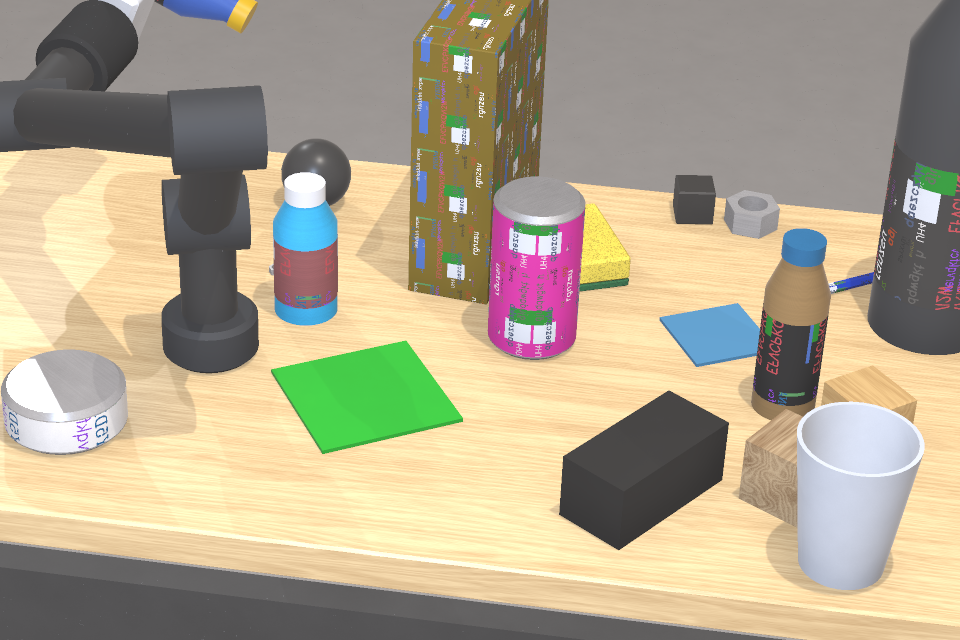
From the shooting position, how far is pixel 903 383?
1.615 meters

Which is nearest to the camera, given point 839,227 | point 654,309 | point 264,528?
point 264,528

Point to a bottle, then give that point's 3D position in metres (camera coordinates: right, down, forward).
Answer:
(793, 328), at (0.217, 0.006, 1.524)

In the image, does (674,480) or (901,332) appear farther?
(901,332)

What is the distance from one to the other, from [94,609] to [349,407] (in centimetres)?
37.8

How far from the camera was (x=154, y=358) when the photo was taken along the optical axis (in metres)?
1.608

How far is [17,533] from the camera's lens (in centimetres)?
146.7

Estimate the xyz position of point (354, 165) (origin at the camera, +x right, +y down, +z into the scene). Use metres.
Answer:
(-0.106, -0.130, 1.858)

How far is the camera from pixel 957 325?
1636mm

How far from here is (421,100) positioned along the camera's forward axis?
5.264ft

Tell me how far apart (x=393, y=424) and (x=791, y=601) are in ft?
1.026

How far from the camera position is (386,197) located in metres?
1.815

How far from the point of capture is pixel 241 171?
144.2 cm

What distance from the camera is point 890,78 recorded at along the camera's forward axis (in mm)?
3921

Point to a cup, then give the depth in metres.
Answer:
(848, 502), 1.367 metres

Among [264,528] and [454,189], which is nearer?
[264,528]

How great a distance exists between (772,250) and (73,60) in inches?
22.40

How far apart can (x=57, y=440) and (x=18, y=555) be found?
0.931 ft

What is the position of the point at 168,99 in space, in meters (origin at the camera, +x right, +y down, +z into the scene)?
(-0.195, -0.138, 1.382)
